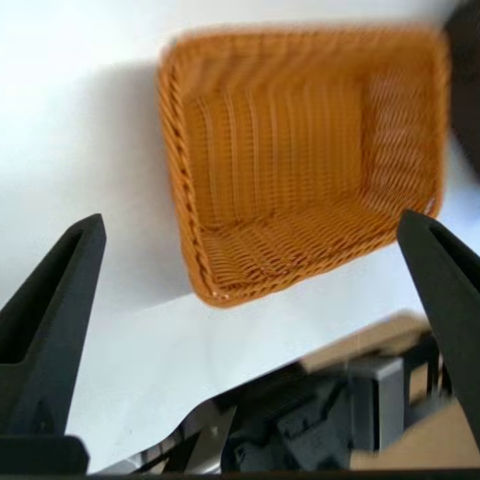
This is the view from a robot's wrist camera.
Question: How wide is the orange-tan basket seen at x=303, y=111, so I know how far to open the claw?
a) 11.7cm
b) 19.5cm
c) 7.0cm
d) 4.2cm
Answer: b) 19.5cm

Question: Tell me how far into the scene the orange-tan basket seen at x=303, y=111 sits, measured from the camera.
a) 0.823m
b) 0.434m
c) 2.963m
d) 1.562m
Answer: b) 0.434m

